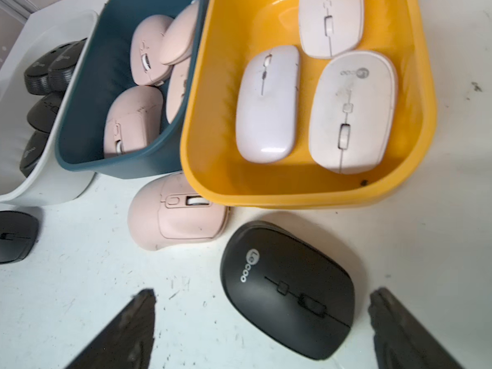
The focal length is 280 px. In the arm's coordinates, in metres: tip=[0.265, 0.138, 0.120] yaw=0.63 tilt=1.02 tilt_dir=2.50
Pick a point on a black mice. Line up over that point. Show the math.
Black mice: pixel (288, 288)
Spot straight below the gripper: (327, 303)
Offset right in the picture: about -0.022 m
Offset up in the picture: about 0.006 m
Picture right, in the arm's axes = (cos(yaw), sin(yaw)) = (cos(0.63), sin(0.63)) = (0.808, 0.589)
Picture up, in the arm's axes = (-sin(yaw), cos(yaw)) = (-0.589, 0.808)
Move = offset right * picture right + offset up * picture up = -0.022 * (0.808, 0.589) + 0.006 * (-0.589, 0.808) = (-0.021, -0.008) m
New position = tip + move = (0.265, 0.138) + (-0.021, -0.008) = (0.244, 0.130) m
Distance to move = sqrt((-0.021)^2 + (-0.008)^2) = 0.022 m
Lined up before the move (within 0.02 m)? 0.022 >= 0.02, so no
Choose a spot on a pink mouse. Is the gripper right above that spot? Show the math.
Pink mouse: pixel (173, 216)
Spot straight below the gripper: (327, 303)
Offset right in the picture: about -0.115 m
Offset up in the picture: about 0.055 m
Picture right, in the arm's axes = (cos(yaw), sin(yaw)) = (cos(0.63), sin(0.63)) = (0.808, 0.589)
Picture up, in the arm's axes = (-sin(yaw), cos(yaw)) = (-0.589, 0.808)
Move = offset right * picture right + offset up * picture up = -0.115 * (0.808, 0.589) + 0.055 * (-0.589, 0.808) = (-0.125, -0.023) m
New position = tip + move = (0.265, 0.138) + (-0.125, -0.023) = (0.140, 0.115) m
Distance to move = sqrt((-0.125)^2 + (-0.023)^2) = 0.127 m
Lined up (within 0.02 m)? 0.127 >= 0.02, so no
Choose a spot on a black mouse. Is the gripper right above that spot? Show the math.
Black mouse: pixel (5, 234)
Spot straight below the gripper: (327, 303)
Offset right in the picture: about -0.371 m
Offset up in the picture: about 0.061 m
Picture right, in the arm's axes = (cos(yaw), sin(yaw)) = (cos(0.63), sin(0.63)) = (0.808, 0.589)
Picture up, in the arm's axes = (-sin(yaw), cos(yaw)) = (-0.589, 0.808)
Move = offset right * picture right + offset up * picture up = -0.371 * (0.808, 0.589) + 0.061 * (-0.589, 0.808) = (-0.336, -0.169) m
New position = tip + move = (0.265, 0.138) + (-0.336, -0.169) = (-0.071, -0.031) m
Distance to move = sqrt((-0.336)^2 + (-0.169)^2) = 0.376 m
Lined up (within 0.02 m)? 0.376 >= 0.02, so no
